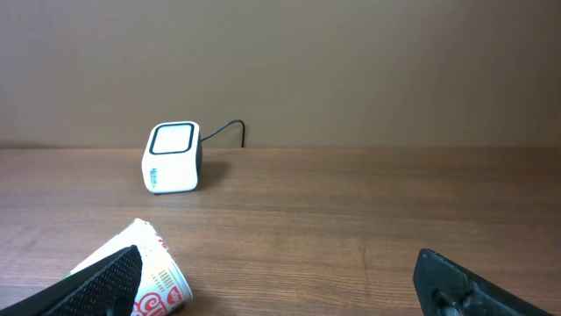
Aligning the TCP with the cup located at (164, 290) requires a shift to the left.
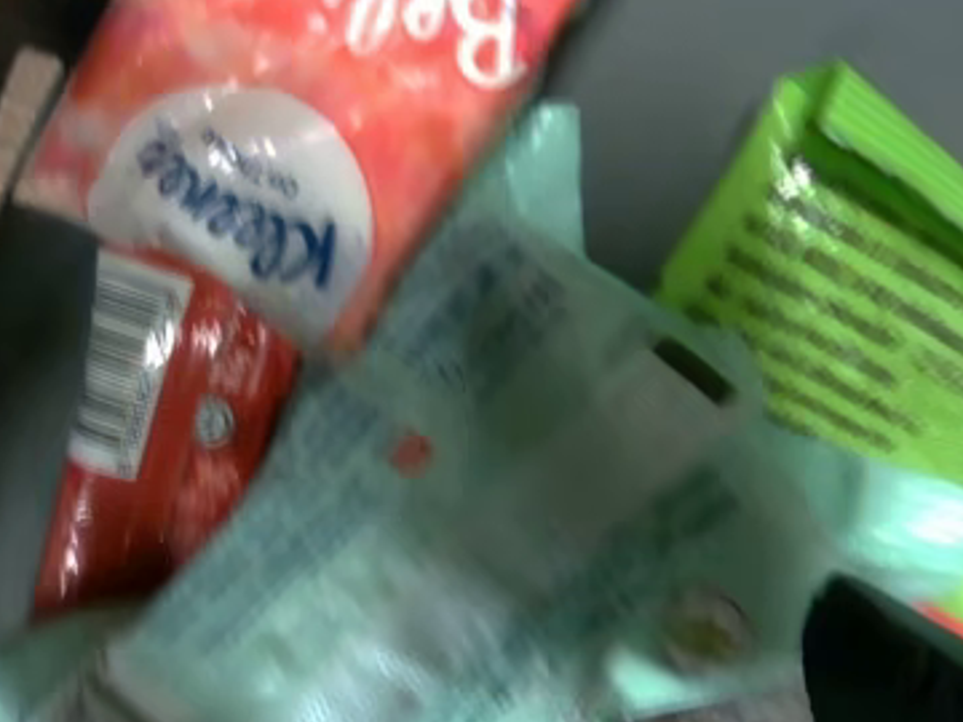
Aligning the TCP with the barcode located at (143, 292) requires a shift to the left.
